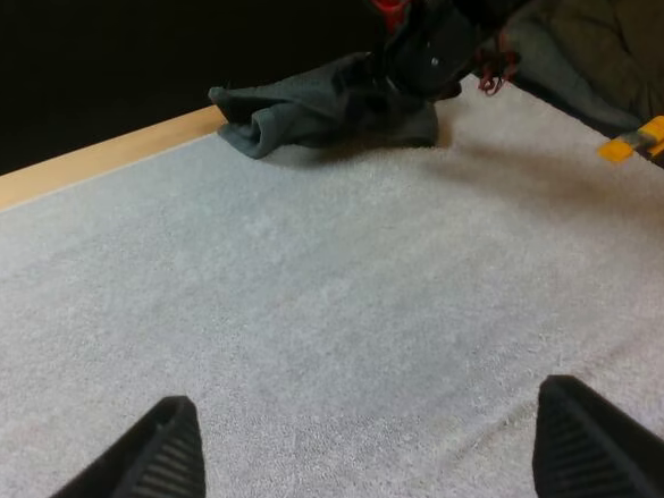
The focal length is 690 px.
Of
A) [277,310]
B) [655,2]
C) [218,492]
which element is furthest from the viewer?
[655,2]

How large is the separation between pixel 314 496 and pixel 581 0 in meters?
0.857

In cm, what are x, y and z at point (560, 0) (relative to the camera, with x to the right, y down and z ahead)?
(33.1, -36.1, 101.5)

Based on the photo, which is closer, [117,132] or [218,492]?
[218,492]

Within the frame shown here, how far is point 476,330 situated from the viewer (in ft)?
1.794

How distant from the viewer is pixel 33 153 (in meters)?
0.720

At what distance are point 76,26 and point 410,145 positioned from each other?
1.207 ft

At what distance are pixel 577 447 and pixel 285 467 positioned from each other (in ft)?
1.266

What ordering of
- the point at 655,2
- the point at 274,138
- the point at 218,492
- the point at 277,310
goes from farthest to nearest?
the point at 655,2 > the point at 274,138 > the point at 277,310 > the point at 218,492

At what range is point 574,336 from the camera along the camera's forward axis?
1.793 ft

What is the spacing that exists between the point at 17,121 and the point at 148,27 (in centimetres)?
17.2

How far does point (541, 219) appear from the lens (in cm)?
65.4

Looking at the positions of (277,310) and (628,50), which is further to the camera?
(628,50)

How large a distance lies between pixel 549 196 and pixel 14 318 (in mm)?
491

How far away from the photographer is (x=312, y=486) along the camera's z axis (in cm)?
44.4

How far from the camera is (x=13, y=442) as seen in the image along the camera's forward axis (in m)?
0.459

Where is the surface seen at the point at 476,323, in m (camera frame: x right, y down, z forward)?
(0.115, 0.060, 0.552)

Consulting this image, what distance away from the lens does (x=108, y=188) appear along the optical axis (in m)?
0.657

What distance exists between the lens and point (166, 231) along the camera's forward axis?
61.6cm

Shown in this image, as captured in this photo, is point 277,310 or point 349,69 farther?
point 349,69

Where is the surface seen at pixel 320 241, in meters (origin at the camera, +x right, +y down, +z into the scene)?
(-0.010, -0.007, 0.616)

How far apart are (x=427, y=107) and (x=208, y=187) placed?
0.822 feet

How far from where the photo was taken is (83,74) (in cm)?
73.8
